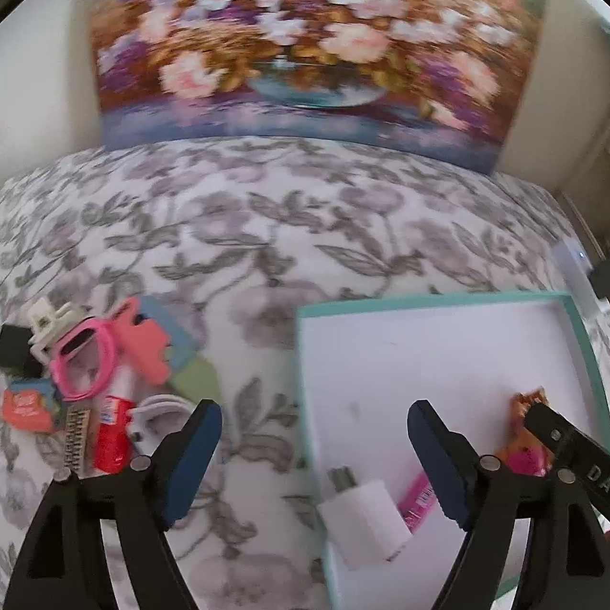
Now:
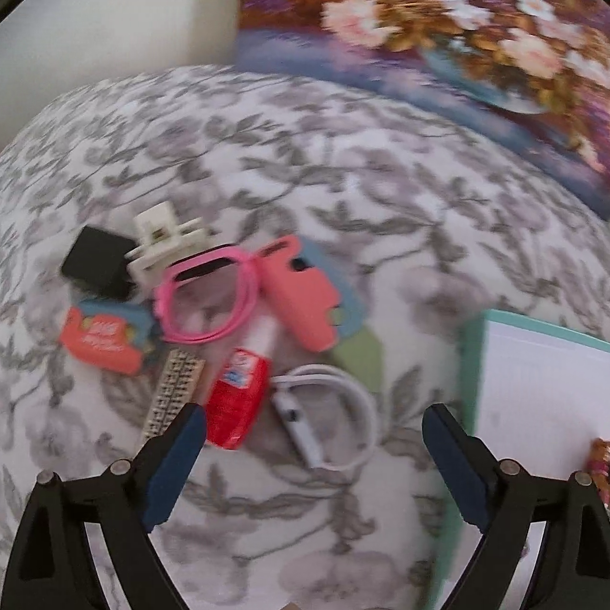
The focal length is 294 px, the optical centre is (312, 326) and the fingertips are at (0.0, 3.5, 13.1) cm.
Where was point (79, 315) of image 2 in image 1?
[10, 394]
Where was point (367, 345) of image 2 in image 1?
[201, 370]
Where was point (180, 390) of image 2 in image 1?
[78, 435]
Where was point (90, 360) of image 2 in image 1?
[24, 428]
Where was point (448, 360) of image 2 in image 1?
[286, 366]
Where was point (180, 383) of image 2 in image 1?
[77, 430]
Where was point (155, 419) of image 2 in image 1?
[67, 461]
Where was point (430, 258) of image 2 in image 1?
[260, 277]
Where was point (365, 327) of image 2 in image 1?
[198, 355]
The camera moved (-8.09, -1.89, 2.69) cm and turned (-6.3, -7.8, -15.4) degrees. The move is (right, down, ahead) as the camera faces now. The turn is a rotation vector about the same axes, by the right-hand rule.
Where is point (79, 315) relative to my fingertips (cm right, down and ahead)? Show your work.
Match in image 1: (10, 394)
Lens distortion: too large to triangulate
Depth ≈ 14.4 cm
Right of the camera ≈ -14.9 cm
Down from the camera ≈ -0.7 cm
From the fingertips = (right, down, depth) − fingertips = (-14.9, -0.7, 14.4) − (0.0, 3.5, 13.1) = (-14.9, -4.2, 1.3) cm
If I closed now, would that point be between the fingertips? no
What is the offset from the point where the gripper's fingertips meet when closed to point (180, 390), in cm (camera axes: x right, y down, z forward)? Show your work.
Match in image 1: (78, 435)
Lens distortion: too large to triangulate
Depth ≈ 14.4 cm
Right of the camera ≈ -7.1 cm
Down from the camera ≈ 3.4 cm
From the fingertips = (right, down, depth) − fingertips = (-7.1, 3.4, 14.4) − (0.0, 3.5, 13.1) = (-7.1, -0.1, 1.3) cm
If I closed now, would that point be between the fingertips? no
